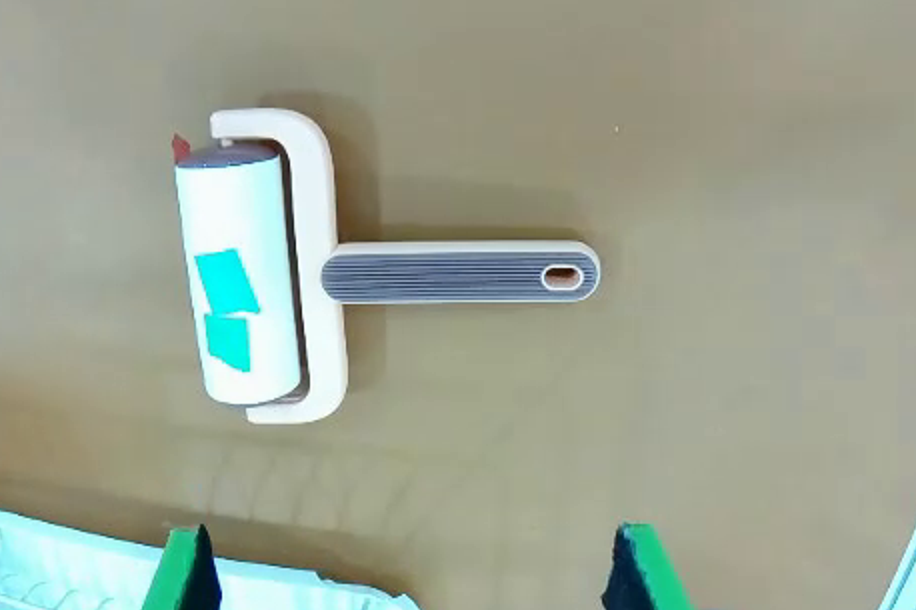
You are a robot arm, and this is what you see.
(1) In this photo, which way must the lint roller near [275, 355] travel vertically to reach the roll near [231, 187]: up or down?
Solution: up
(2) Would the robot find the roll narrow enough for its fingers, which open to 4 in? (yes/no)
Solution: yes
